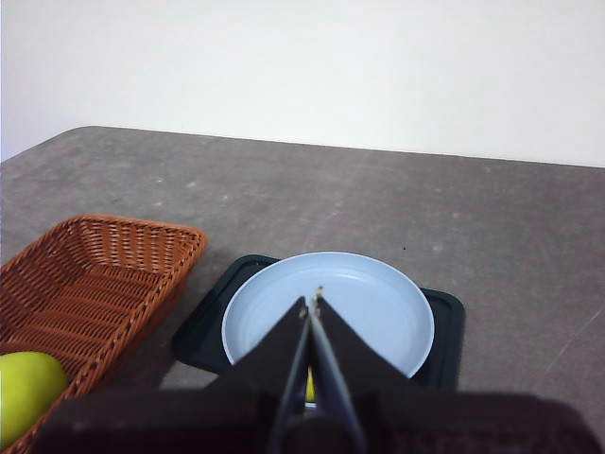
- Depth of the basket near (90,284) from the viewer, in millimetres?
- approximately 495 mm
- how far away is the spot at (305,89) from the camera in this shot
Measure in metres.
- approximately 0.757 m
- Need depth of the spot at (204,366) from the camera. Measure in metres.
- approximately 0.396 m
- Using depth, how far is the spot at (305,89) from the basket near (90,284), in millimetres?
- approximately 475 mm
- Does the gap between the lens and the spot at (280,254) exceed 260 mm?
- yep
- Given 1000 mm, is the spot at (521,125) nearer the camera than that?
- yep
